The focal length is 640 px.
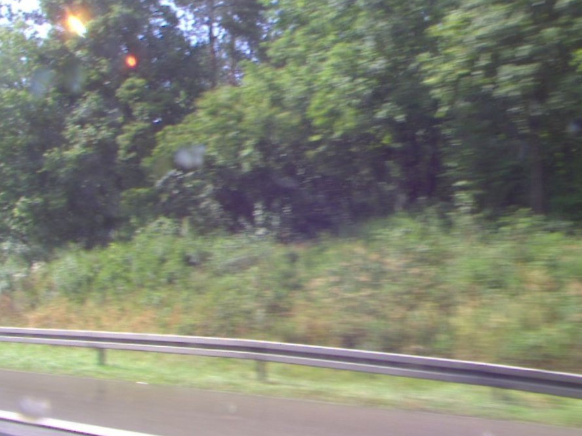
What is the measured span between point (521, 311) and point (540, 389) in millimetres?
3919

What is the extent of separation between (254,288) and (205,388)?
5448 millimetres

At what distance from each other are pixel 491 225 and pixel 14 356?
1150 centimetres

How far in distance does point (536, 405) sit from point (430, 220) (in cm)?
952

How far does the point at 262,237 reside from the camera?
18639 millimetres

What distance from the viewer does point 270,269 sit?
16381 mm

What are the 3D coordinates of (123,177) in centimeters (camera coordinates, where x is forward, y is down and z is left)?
(2733, -155, 678)

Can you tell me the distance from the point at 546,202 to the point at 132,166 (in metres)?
16.1

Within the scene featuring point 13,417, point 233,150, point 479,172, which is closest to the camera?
point 13,417

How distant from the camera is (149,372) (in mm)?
11614

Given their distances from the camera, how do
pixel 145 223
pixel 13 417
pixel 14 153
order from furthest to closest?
1. pixel 14 153
2. pixel 145 223
3. pixel 13 417

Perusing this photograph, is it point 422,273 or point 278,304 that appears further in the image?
point 278,304

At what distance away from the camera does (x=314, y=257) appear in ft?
52.8

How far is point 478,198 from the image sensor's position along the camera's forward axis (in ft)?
55.6

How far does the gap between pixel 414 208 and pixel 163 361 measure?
7817 millimetres

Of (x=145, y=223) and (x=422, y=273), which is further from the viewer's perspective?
(x=145, y=223)

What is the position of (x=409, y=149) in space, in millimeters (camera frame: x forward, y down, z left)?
(20932, -2108, -3871)

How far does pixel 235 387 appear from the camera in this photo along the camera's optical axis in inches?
397

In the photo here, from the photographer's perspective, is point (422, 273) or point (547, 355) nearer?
point (547, 355)

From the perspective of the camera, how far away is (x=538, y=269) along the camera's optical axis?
1211cm

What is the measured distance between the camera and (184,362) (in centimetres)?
1391

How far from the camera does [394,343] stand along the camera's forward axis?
39.1 ft

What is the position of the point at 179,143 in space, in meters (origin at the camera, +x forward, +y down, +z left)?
(17.99, -1.88, 2.96)
